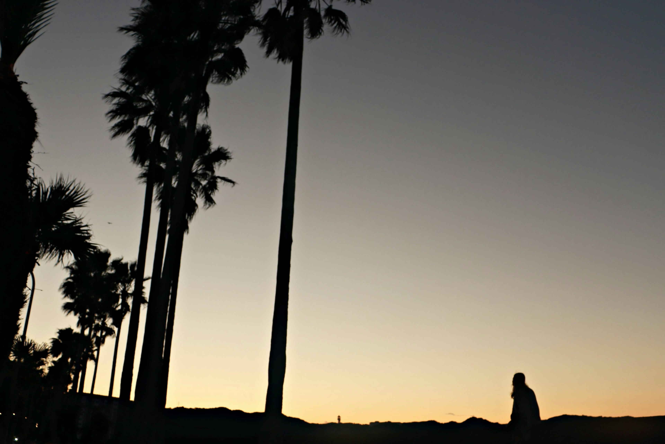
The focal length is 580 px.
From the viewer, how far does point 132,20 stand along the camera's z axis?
19609 millimetres

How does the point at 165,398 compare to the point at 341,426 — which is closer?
the point at 165,398

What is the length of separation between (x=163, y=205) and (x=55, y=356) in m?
36.0

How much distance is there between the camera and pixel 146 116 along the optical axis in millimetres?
21969

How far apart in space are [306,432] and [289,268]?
10244 millimetres

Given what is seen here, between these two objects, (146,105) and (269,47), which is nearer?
(269,47)

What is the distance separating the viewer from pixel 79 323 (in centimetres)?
4453

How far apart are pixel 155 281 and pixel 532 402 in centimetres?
1276

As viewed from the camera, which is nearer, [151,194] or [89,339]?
[151,194]

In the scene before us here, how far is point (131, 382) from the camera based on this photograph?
1916 centimetres

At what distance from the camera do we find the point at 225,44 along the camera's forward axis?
18.7 meters

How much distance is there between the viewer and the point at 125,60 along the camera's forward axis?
65.5ft

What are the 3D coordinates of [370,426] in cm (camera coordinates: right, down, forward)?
(129, 691, 1962)

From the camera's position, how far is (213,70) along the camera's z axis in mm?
18844

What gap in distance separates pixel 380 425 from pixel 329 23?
13.6 metres

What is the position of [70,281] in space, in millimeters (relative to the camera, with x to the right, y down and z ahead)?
(-19101, 4335, 42406)

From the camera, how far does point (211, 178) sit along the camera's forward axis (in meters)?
23.4

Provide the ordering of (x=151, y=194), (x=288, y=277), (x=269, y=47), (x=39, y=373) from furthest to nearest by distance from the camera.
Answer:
(x=39, y=373)
(x=151, y=194)
(x=269, y=47)
(x=288, y=277)

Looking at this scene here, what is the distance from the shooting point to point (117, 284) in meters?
41.2

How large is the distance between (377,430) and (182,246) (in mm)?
9865

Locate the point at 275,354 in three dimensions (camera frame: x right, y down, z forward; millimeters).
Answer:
(-1240, 2887, 12664)

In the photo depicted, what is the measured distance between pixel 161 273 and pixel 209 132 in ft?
24.3

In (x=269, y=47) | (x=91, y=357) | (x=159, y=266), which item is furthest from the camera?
(x=91, y=357)
